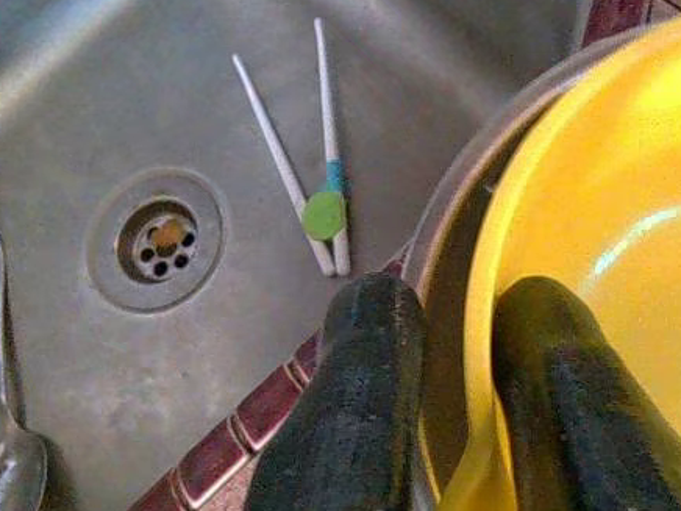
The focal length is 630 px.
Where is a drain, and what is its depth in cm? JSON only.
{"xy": [156, 235], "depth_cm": 36.6}
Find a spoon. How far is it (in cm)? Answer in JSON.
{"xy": [7, 494], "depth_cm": 31.8}
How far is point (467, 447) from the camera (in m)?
0.082
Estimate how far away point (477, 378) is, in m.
0.084
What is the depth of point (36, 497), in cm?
31.6
